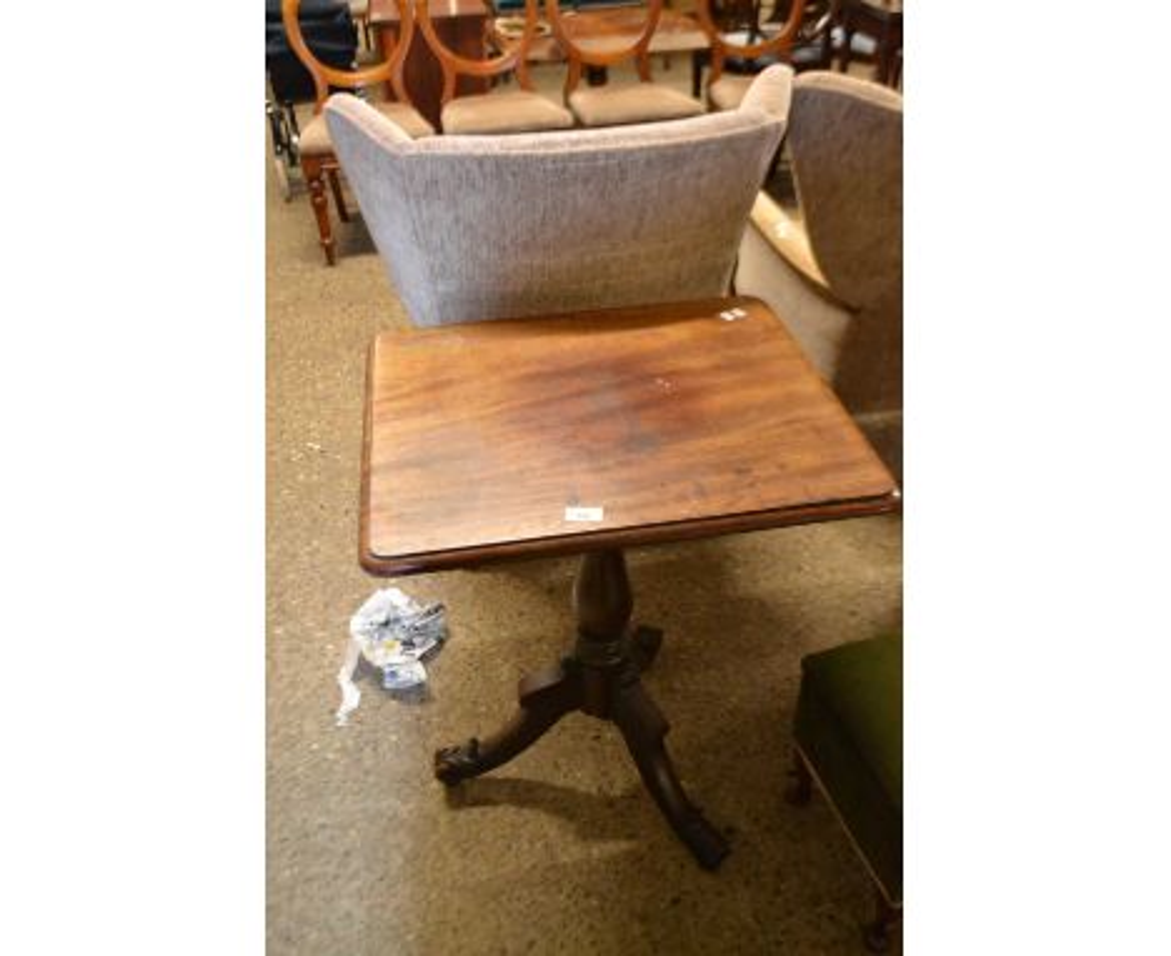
**What is the depth value of the seat cushion seen at 859,747?
[1] 2.62 m
[2] 0.82 m
[3] 4.68 m
[4] 1.46 m**
4

**What is the depth value of the chair back cushion seen at 561,208?
[1] 0.72 m
[2] 1.56 m
[3] 0.34 m
[4] 0.16 m**
2

**What is the depth value of the mahogany tilt-top table?
[1] 0.60 m
[2] 1.23 m
[3] 2.52 m**
2

